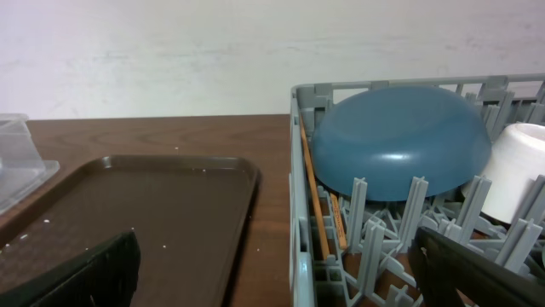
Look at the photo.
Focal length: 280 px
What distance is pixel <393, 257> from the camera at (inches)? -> I'd estimate 10.6 in.
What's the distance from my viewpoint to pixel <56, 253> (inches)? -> 12.2 in.
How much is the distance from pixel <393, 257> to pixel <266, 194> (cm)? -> Straight line: 17.2 cm.
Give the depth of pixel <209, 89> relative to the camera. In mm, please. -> Depth: 605 mm.
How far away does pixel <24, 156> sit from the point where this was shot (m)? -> The depth is 0.424 m.
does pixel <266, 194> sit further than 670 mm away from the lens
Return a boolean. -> False
